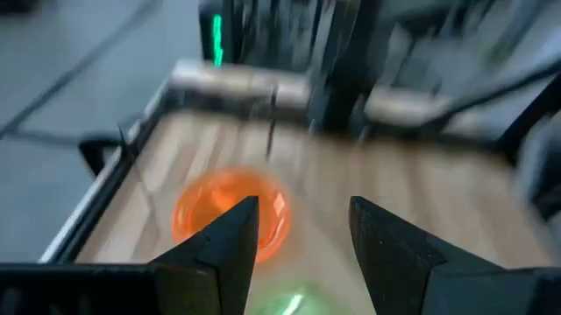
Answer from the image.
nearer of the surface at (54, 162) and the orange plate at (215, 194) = The orange plate at (215, 194).
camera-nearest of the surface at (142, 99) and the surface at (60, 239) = The surface at (60, 239).
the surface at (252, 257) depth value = 0.3 feet.
